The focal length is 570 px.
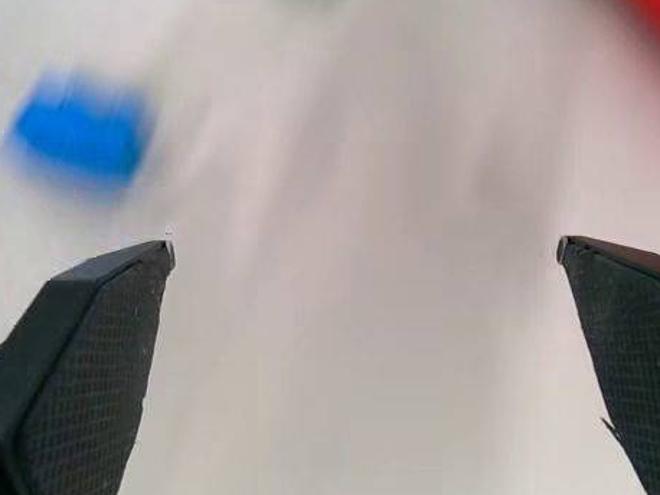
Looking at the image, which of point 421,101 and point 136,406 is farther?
point 421,101

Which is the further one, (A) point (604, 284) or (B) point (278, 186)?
(B) point (278, 186)

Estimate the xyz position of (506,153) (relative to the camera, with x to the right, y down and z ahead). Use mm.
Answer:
(61, -33, 194)

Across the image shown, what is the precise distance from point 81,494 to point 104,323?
20 mm

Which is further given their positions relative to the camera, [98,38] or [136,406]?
[98,38]

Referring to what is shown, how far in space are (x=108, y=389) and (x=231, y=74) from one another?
150 mm

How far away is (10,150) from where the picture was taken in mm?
188

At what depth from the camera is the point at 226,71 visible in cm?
20.2

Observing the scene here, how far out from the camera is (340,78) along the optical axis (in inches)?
8.08

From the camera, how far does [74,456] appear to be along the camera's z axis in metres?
0.067

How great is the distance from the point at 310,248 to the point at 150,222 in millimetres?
51

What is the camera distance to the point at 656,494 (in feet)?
0.246

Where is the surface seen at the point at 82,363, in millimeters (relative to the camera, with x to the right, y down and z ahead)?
(-29, 14, 68)

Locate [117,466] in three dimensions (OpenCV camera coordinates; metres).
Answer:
(-0.028, 0.029, 0.078)

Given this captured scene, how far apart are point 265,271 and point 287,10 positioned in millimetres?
104

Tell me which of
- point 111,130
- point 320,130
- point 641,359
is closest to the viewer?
point 641,359

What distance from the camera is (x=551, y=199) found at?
7.35 inches

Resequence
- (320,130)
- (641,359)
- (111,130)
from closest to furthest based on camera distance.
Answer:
(641,359)
(111,130)
(320,130)

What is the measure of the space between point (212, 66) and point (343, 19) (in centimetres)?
5.4

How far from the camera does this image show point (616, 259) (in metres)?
0.086

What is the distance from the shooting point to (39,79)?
0.624ft

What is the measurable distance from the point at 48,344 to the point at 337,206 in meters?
0.128

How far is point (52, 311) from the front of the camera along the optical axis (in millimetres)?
70
